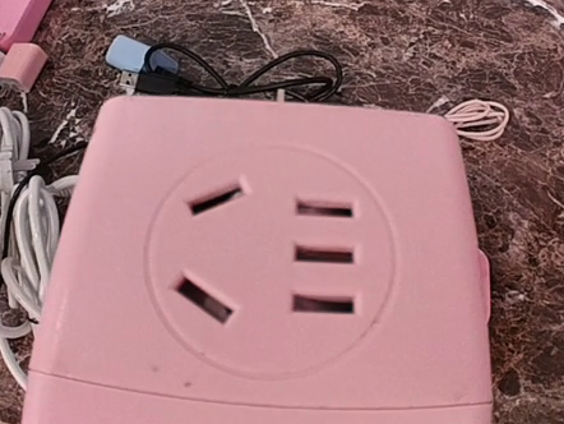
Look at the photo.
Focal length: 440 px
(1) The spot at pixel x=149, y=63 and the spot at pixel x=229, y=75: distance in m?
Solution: 0.07 meters
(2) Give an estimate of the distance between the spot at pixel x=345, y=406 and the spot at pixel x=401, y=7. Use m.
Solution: 0.37 meters
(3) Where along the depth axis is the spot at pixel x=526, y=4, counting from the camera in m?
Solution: 0.33 meters
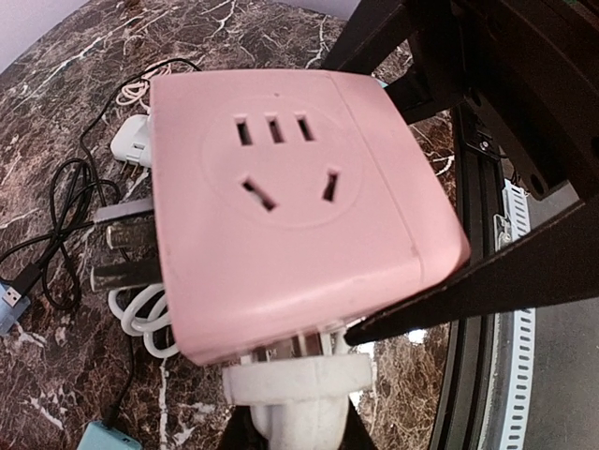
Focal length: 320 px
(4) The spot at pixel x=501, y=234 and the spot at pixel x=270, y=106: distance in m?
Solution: 0.37 meters
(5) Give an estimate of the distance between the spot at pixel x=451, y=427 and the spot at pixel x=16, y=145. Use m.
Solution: 0.46 meters
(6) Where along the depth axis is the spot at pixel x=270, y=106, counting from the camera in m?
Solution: 0.06 meters
